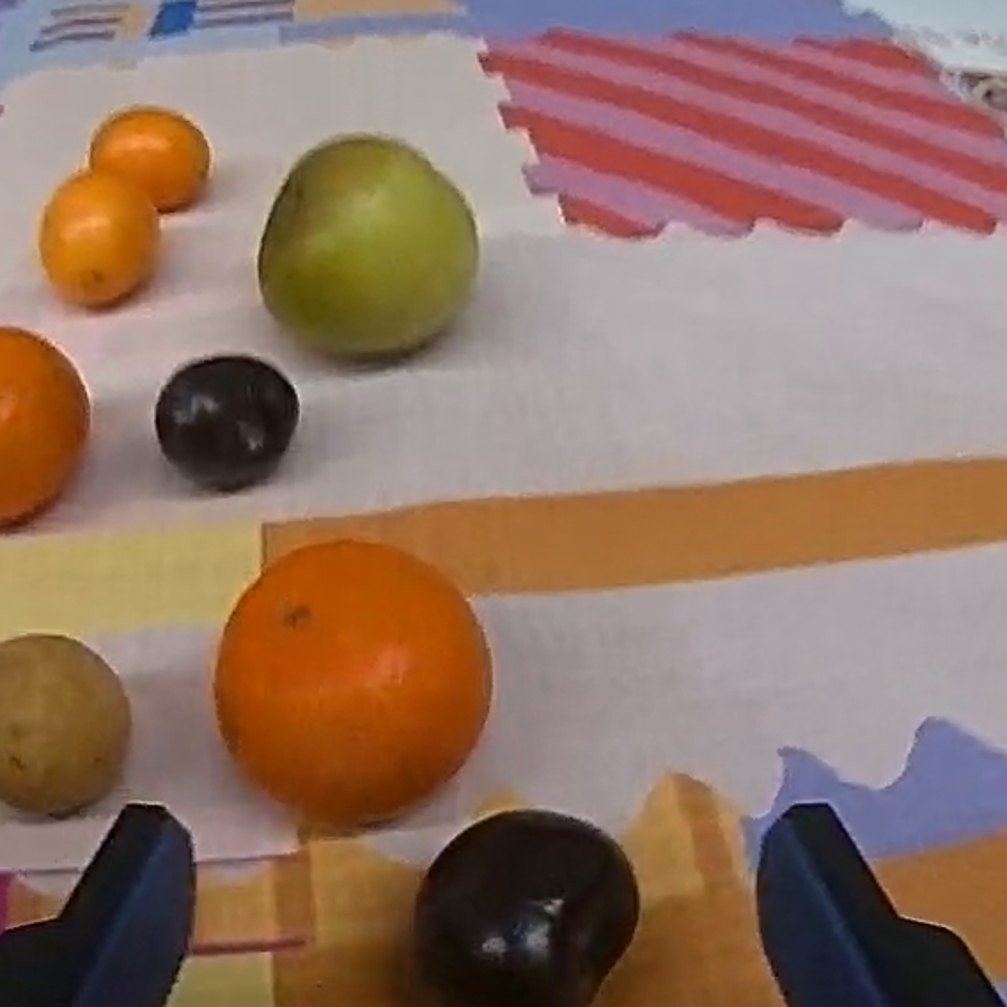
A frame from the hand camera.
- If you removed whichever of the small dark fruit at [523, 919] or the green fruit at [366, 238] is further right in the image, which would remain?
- The green fruit.
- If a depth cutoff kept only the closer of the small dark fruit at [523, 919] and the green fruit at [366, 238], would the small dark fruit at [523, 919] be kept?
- Yes.
